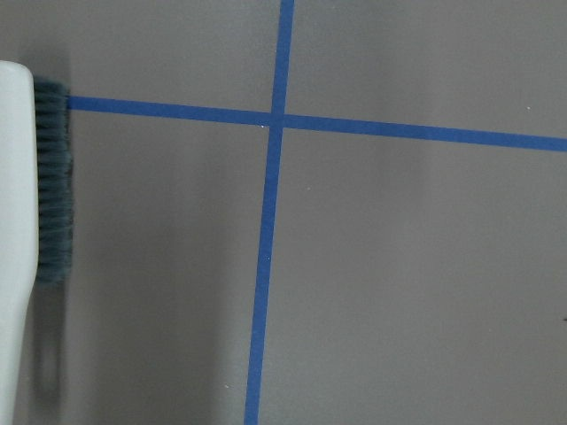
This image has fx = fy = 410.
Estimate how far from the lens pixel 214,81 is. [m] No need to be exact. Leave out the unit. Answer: 0.30
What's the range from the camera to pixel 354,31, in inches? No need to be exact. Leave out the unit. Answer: 12
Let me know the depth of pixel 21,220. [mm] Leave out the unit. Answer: 251
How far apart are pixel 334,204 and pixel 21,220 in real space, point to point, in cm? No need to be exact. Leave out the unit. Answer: 21
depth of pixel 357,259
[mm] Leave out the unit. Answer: 306
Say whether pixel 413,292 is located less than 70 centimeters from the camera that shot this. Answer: Yep
